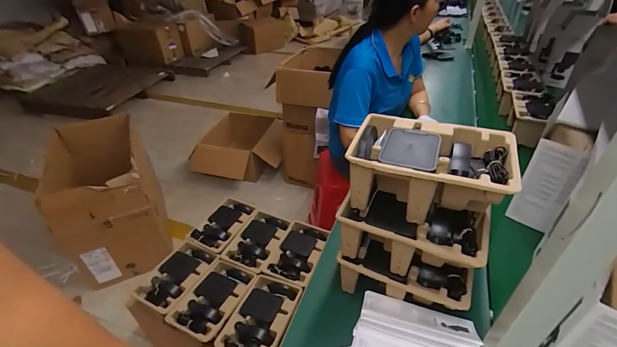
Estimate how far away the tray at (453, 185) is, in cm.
49.6
